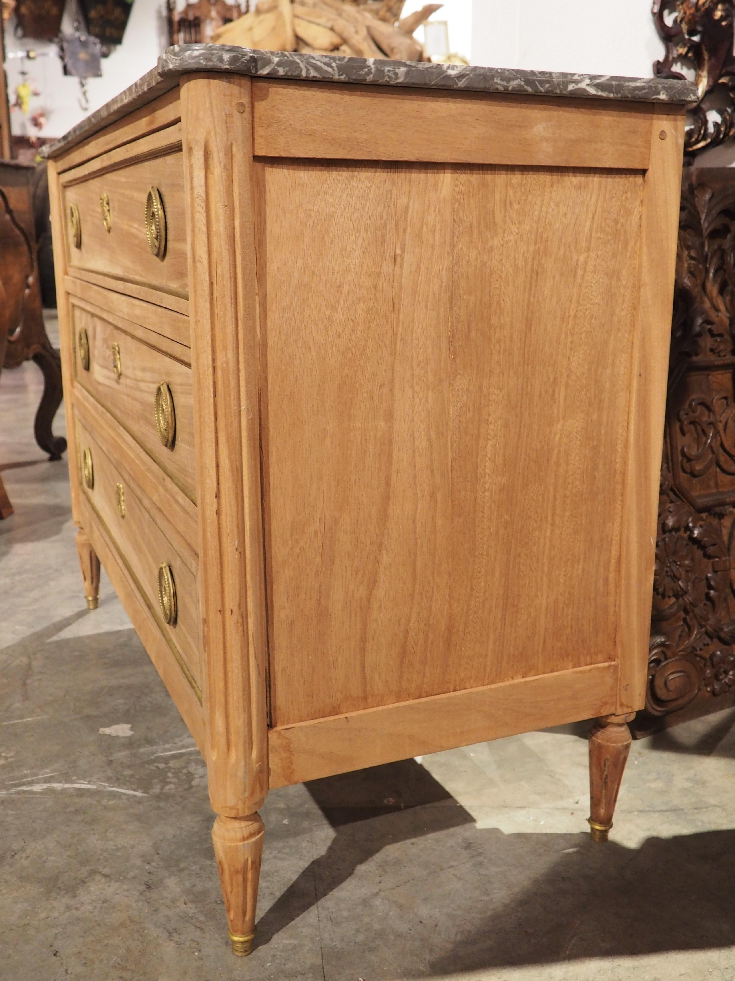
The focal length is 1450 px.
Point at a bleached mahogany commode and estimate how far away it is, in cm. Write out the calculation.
Pixel: (370, 402)
Endpoints: (247, 951), (357, 59)
Size in pixels = √((357 − 247)² + (951 − 59)²) = 899 px
True size ≈ 101.0 cm
Depth = focal length × true size ÷ size in pixels = 1450 × 101.0 ÷ 899 = 162.9 cm
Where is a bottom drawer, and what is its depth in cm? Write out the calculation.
Pixel: (145, 549)
Endpoints: (78, 420), (200, 701)
Size in pixels = √((200 − 78)² + (701 − 420)²) = 306 px
True size ≈ 41.4 cm
Depth = focal length × true size ÷ size in pixels = 1450 × 41.4 ÷ 306 = 196.2 cm
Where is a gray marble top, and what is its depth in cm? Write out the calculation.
Pixel: (369, 74)
Endpoints: (45, 147), (692, 83)
Size in pixels = √((692 − 45)² + (147 − 83)²) = 650 px
True size ≈ 67.4 cm
Depth = focal length × true size ÷ size in pixels = 1450 × 67.4 ÷ 650 = 150.4 cm
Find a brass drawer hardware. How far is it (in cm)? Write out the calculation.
Pixel: (155, 223)
Endpoints: (152, 187), (159, 258)
Size in pixels = √((159 − 152)² + (258 − 187)²) = 71 px
True size ≈ 8.1 cm
Depth = focal length × true size ÷ size in pixels = 1450 × 8.1 ÷ 71 = 165.4 cm
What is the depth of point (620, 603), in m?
1.780
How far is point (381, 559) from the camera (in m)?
1.638
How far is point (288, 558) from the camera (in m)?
1.591
